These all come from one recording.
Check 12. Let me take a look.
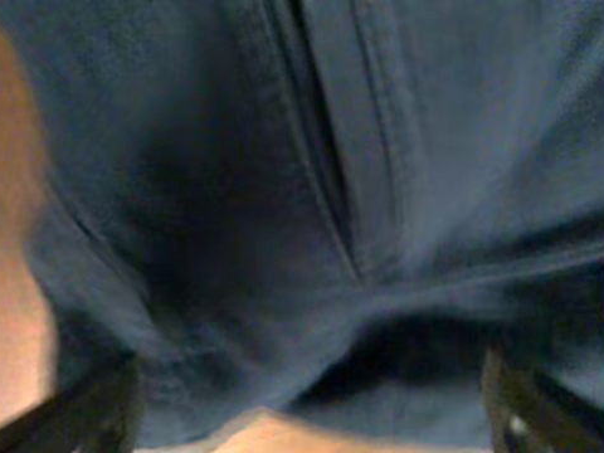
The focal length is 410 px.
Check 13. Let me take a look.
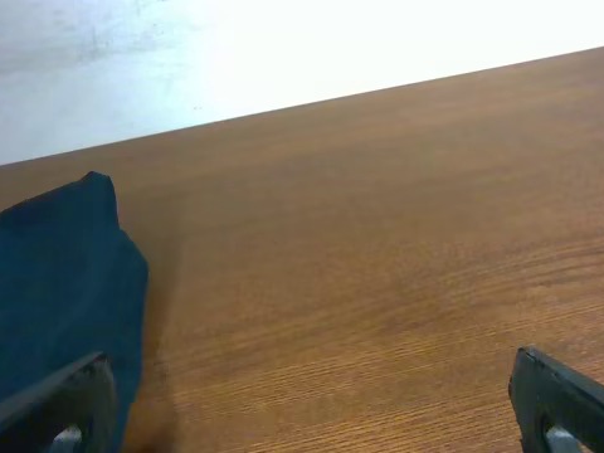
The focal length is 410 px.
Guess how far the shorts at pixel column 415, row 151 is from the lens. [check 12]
~16.4cm

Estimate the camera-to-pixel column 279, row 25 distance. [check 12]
~14.5cm

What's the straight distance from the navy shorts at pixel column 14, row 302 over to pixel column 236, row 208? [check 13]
~20.0cm

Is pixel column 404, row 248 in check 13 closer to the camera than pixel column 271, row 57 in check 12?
no

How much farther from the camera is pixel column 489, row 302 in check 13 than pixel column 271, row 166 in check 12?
12.2cm

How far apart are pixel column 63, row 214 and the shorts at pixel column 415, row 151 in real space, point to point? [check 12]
~14.3cm

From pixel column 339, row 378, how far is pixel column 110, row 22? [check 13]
~50.7cm

